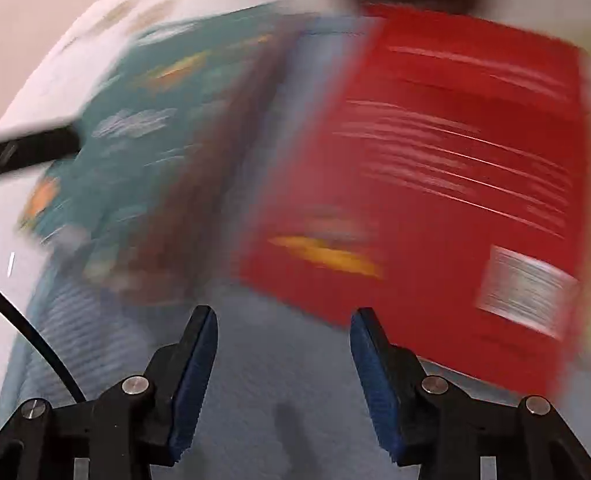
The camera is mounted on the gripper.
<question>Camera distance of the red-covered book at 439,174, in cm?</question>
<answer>Approximately 16.8 centimetres.</answer>
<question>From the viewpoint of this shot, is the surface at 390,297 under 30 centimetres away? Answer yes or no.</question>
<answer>Yes.</answer>
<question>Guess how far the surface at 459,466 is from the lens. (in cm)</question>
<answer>Approximately 5.1 centimetres.</answer>
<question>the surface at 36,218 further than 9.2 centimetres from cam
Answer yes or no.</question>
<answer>Yes.</answer>
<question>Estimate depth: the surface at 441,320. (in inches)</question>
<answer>Approximately 5.7 inches.</answer>
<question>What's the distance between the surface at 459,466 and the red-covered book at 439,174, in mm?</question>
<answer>Approximately 145 millimetres.</answer>
